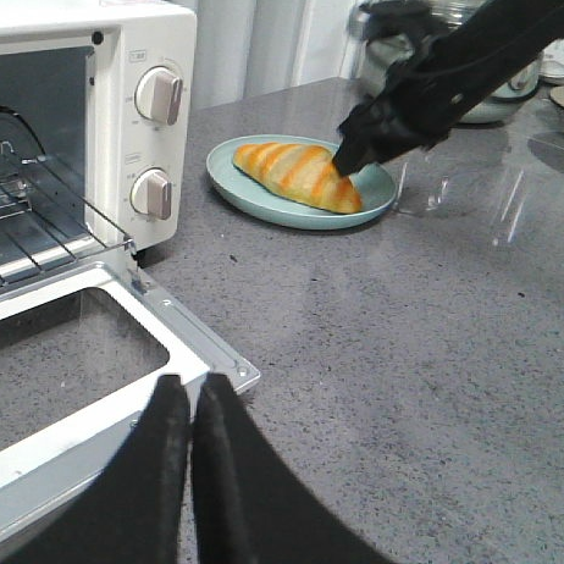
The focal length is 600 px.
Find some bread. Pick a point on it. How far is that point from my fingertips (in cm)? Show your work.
Where the fingertips would meet: at (192, 418), depth ~ 11.6 cm
Bread: at (298, 172), depth ~ 60.5 cm
Ahead = object depth - fingertip depth = 60.5 - 11.6 = 48.9 cm
Right of the fingertips ~ 10.4 cm
Down from the fingertips ~ -10.8 cm
Distance = sqrt(ahead**2 + right**2 + down**2) = sqrt(48.9**2 + 10.4**2 + (-10.8)**2) = 51.1 cm
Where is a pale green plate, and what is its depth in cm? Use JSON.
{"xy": [247, 194], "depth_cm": 62.1}
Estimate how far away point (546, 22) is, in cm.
40.6
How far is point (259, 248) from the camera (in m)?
0.542
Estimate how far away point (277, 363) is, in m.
0.416
